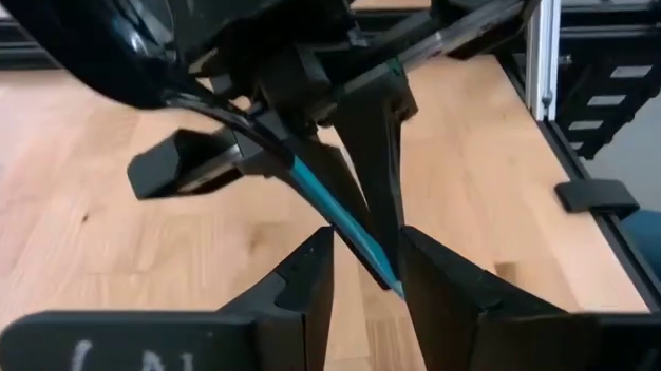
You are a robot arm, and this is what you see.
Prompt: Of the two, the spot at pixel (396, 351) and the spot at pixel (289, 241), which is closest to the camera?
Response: the spot at pixel (396, 351)

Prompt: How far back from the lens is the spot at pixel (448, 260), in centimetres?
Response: 7.9 centimeters

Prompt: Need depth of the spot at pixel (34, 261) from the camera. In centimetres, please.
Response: 23.6 centimeters

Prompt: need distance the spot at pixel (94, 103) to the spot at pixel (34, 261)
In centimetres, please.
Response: 17.1 centimeters

